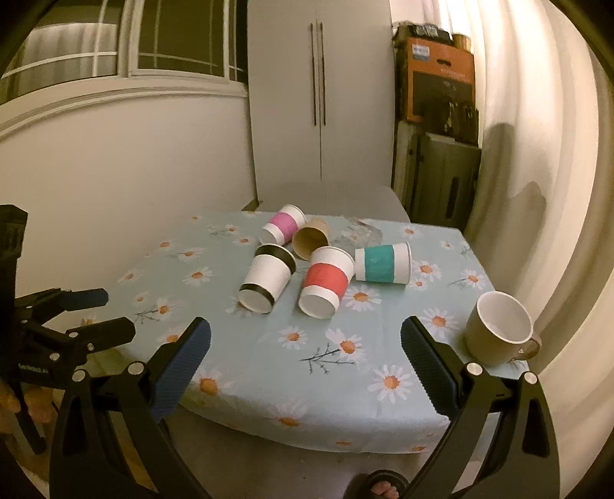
the spot at pixel (466, 332) depth from viewpoint: 0.26m
the spot at pixel (317, 85) observed depth: 1.26m
depth reading for the spot at pixel (241, 86): 1.28m
spatial distance the spot at pixel (385, 99) to the spot at pixel (241, 86): 0.98m
nearer item, the spot at pixel (337, 141) vs the spot at pixel (411, 419): the spot at pixel (411, 419)
the spot at pixel (354, 249) z distance from camera: 0.48m
